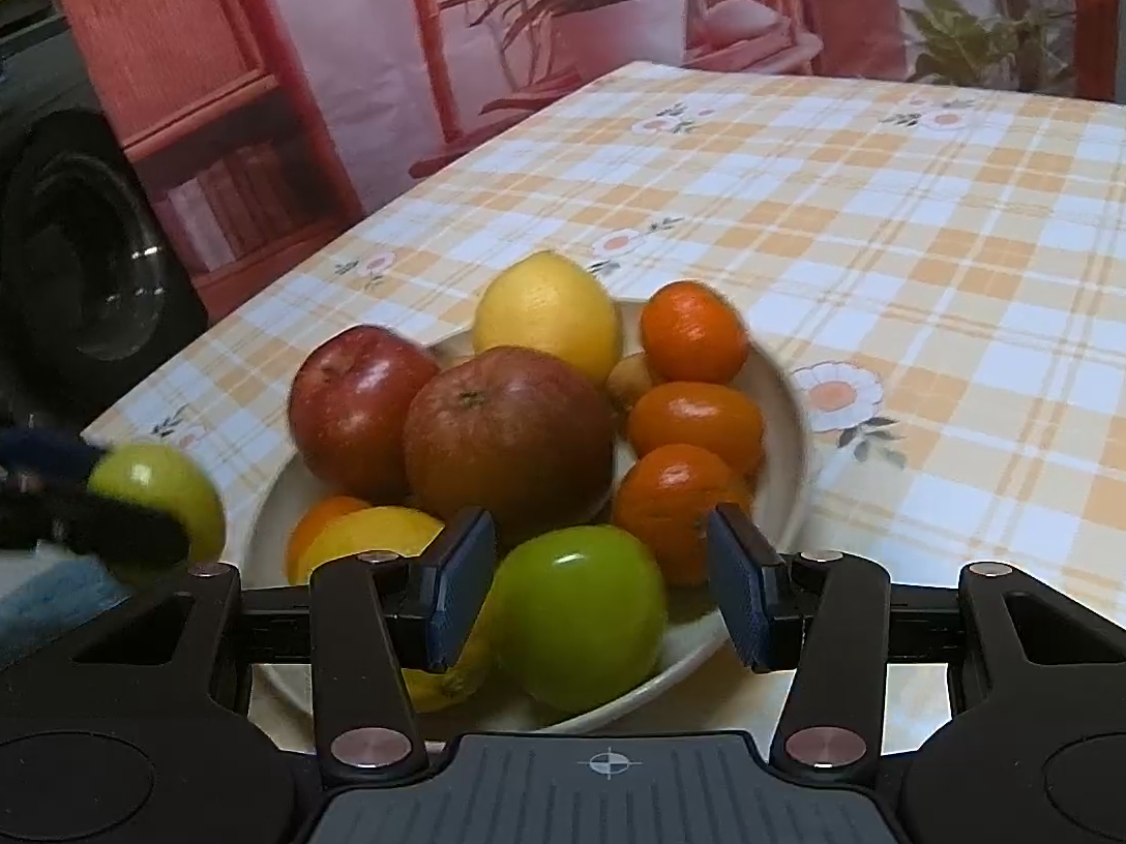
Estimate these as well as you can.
In standard image coordinates, where y grows downward, which of the yellow fruit near (545,305) or the green apple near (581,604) has the larger y value?
A: the green apple B: the yellow fruit
A
If this scene were split into depth-ordered layers for compositing, would the layer for the yellow fruit near (545,305) sit above the layer for the green apple?
A: yes B: no
B
